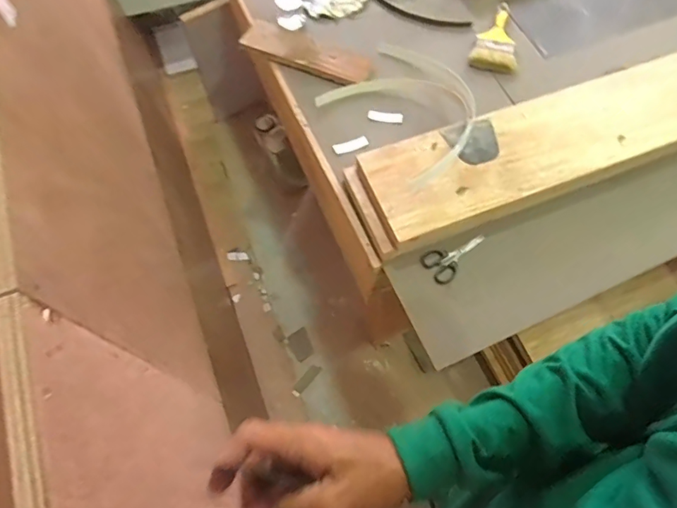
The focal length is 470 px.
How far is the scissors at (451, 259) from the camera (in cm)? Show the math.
Edge pixels: (419, 258), (485, 238)
Actual size across the line of sight ≈ 13.4 cm
Apparent size = √((485 - 419)² + (258 - 238)²) = 69 px
Distance = focal length × actual size / apparent size = 470 × 13.4 / 69 = 91.3 cm
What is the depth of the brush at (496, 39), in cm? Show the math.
Edge pixels: (501, 3), (501, 73)
Actual size across the line of sight ≈ 16.9 cm
Apparent size = 73 - 3 = 70 px
Distance = focal length × actual size / apparent size = 470 × 16.9 / 70 = 113.5 cm
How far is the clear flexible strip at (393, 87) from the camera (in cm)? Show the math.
Edge pixels: (332, 89), (436, 179)
Actual size across the line of sight ≈ 29.0 cm
Apparent size = √((436 - 332)² + (179 - 89)²) = 138 px
Distance = focal length × actual size / apparent size = 470 × 29.0 / 138 = 98.8 cm
